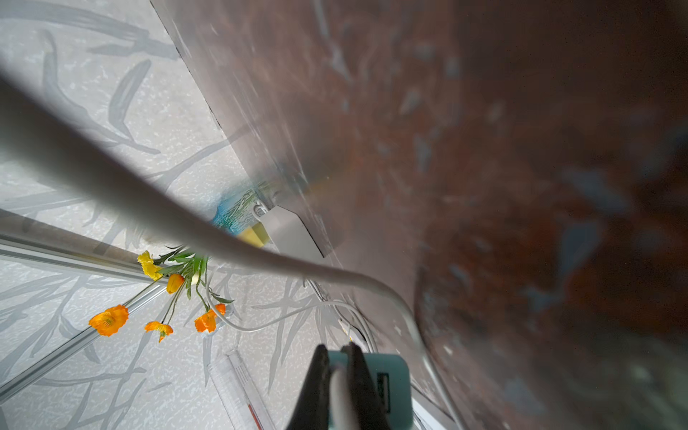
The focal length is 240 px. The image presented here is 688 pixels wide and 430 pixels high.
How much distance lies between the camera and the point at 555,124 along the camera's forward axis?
2.3 centimetres

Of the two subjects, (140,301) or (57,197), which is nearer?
(57,197)

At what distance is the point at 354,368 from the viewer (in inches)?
3.07

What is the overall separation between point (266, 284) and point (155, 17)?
0.713m

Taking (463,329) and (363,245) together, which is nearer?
(463,329)

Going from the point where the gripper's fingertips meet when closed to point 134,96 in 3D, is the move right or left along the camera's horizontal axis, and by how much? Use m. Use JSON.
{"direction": "left", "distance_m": 0.310}

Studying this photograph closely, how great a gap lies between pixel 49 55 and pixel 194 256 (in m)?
0.438

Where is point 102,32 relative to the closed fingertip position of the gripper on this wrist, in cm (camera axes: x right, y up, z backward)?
(-28.8, 26.2, -20.2)

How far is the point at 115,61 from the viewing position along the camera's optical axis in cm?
32.6

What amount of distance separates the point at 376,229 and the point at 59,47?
0.442m

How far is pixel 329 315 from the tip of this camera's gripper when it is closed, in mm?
789

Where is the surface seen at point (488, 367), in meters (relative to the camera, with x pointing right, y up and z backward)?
(0.040, -0.037, -0.063)

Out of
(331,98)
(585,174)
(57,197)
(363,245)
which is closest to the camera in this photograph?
(585,174)

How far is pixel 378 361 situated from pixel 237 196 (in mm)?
651

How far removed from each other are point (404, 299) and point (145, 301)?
39.06 inches

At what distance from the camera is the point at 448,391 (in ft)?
0.371

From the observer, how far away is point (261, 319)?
32.29 inches

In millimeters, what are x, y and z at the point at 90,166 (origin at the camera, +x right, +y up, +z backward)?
(-40, 8, -39)

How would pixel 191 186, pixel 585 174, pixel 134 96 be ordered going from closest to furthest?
pixel 585 174 → pixel 134 96 → pixel 191 186

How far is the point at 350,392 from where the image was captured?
0.228 ft

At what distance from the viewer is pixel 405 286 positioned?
0.084 metres

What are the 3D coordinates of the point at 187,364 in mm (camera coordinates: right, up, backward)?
(-470, -439, -766)

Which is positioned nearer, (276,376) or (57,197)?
(57,197)

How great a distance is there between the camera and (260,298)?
2.750 feet

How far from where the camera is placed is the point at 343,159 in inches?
2.72

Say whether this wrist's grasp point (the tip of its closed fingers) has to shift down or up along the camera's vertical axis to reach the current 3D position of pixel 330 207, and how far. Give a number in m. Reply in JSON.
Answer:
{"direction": "up", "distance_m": 0.054}

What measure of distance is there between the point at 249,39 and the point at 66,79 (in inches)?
16.11
